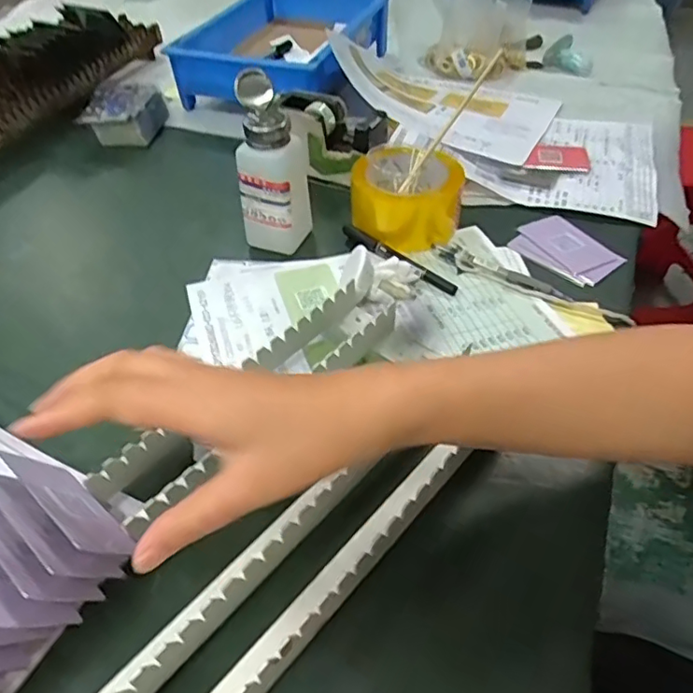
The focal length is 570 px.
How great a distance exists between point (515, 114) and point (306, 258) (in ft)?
1.234

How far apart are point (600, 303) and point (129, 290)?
42.1 cm

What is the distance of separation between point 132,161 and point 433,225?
39.4cm

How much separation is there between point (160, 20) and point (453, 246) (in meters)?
0.878

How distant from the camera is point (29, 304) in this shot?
20.25 inches

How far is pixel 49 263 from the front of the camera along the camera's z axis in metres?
0.556

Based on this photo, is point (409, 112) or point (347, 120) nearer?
point (347, 120)

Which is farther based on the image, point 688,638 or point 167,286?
point 688,638

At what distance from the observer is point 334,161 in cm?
61.0

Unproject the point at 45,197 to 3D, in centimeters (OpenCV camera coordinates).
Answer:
(-33.9, -16.8, 64.2)

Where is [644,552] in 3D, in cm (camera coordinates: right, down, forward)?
(56.5, 39.0, 108.0)

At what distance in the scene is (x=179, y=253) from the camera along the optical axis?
0.565m

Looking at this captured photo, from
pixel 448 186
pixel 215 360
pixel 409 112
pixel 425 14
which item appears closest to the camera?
pixel 215 360

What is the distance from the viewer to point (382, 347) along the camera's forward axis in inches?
17.46

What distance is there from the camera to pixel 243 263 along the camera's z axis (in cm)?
54.9

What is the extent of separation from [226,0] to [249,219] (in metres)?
0.690

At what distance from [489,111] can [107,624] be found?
691 mm

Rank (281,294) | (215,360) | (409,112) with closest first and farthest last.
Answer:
(215,360)
(281,294)
(409,112)

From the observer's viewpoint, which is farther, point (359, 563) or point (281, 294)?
point (281, 294)

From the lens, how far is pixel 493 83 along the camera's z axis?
2.607 feet

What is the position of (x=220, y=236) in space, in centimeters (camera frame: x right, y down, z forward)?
(-12.7, -11.1, 57.5)

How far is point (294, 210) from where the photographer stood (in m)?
0.529

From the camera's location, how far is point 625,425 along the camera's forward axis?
0.295 m
